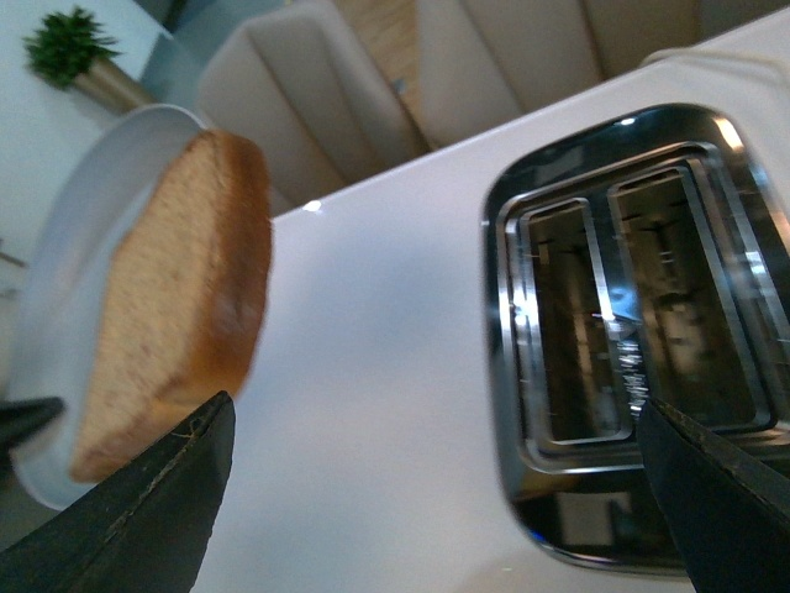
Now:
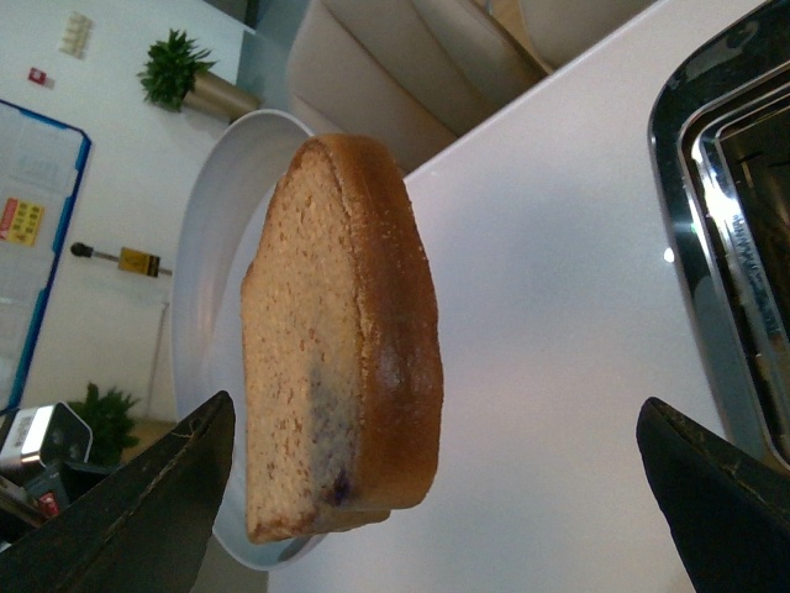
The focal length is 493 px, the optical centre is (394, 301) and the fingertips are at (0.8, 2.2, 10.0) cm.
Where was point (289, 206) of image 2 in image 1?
[176, 180]
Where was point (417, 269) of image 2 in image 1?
[263, 233]
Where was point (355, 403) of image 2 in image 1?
[198, 315]
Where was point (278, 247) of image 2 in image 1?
[158, 214]
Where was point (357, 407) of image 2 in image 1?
[199, 317]
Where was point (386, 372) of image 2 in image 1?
[226, 295]
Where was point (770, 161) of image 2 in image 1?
[559, 248]
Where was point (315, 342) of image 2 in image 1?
[175, 280]
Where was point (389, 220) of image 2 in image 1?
[251, 196]
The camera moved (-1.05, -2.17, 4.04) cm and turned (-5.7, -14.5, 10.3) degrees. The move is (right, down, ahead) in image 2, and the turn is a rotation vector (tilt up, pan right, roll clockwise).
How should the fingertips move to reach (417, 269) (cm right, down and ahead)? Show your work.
Same point in image 1: (263, 233)
Lens distortion: small
Corrected for the turn = (263, 233) rotated by (5.7, 14.5, -10.3) degrees = (375, 199)
Parallax in y = 199 - 269 = -70 px
Pixels from centre = 199 - 301 = -102 px
Depth = (focal length · move down - pixels from centre · move ahead) / parallax = (493 · (-2.17) - (-102) · 4.04) / (-70) = (-1069.81 - (-412.08)) / (-70) = -657.73 / (-70) = 9.4 cm
Right of the camera = (x - centre x) · depth / focal length = (417 - 394) · 9.4 / 493 = 0.4 cm
Down from the camera = (y - centre y) · depth / focal length = (269 - 301) · 9.4 / 493 = -0.6 cm
Offset = (right, down, depth) - fingertips = (0.4, -0.6, 9.4) - (0.8, 2.2, 10.0) = (-0.4, -2.8, -0.6) cm
Is that point where the fingertips would close? no
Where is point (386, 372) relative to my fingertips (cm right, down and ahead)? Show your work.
Same point in image 1: (226, 295)
Lens distortion: small
Corrected for the turn = (226, 295) rotated by (5.7, 14.5, -10.3) degrees = (353, 265)
Parallax in y = 265 - 372 = -107 px
Pixels from centre = 265 - 301 = -36 px
Depth = (focal length · move down - pixels from centre · move ahead) / parallax = (493 · (-2.17) - (-36) · 4.04) / (-107) = (-1069.81 - (-145.44)) / (-107) = -924.37 / (-107) = 8.6 cm
Right of the camera = (x - centre x) · depth / focal length = (386 - 394) · 8.6 / 493 = -0.1 cm
Down from the camera = (y - centre y) · depth / focal length = (372 - 301) · 8.6 / 493 = 1.2 cm
Offset = (right, down, depth) - fingertips = (-0.1, 1.2, 8.6) - (0.8, 2.2, 10.0) = (-0.9, -1.0, -1.4) cm
Is that point where the fingertips would close? maybe
